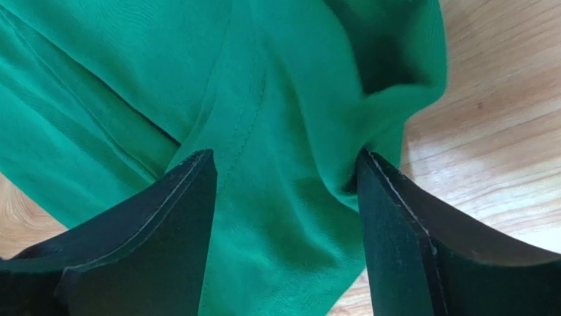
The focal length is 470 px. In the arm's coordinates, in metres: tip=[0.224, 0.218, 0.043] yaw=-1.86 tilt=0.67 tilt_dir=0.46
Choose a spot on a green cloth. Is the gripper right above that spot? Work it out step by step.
Green cloth: pixel (128, 13)
Going straight down, the gripper lands at: (304, 147)
Offset right in the picture ≈ -0.084 m
Offset up in the picture ≈ 0.037 m
Picture right, in the arm's axes = (cos(yaw), sin(yaw)) = (cos(-1.86), sin(-1.86)) = (-0.285, -0.958)
Picture up, in the arm's axes = (-sin(yaw), cos(yaw)) = (0.958, -0.285)
Move = offset right · picture right + offset up · picture up = -0.084 · (-0.285, -0.958) + 0.037 · (0.958, -0.285) = (0.059, 0.070) m
Goal = tip + move = (0.224, 0.218) + (0.059, 0.070) = (0.283, 0.288) m
Distance to move = √(0.059² + 0.070²) = 0.092 m
Lined up (within 0.02 m)? 0.092 ≥ 0.02, so no
